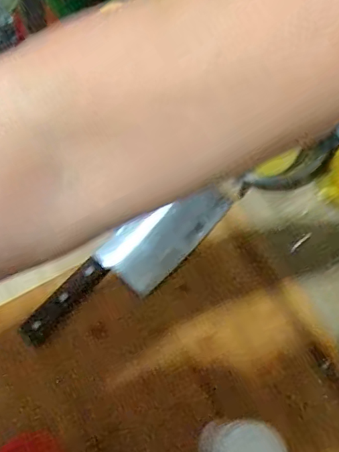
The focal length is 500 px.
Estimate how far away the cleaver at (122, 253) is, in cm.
58.9
